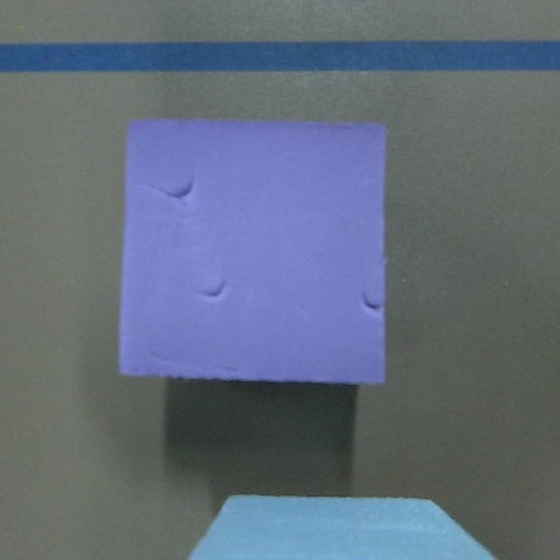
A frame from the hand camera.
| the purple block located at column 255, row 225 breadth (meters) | 0.060 |
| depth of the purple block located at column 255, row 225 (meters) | 0.130 |
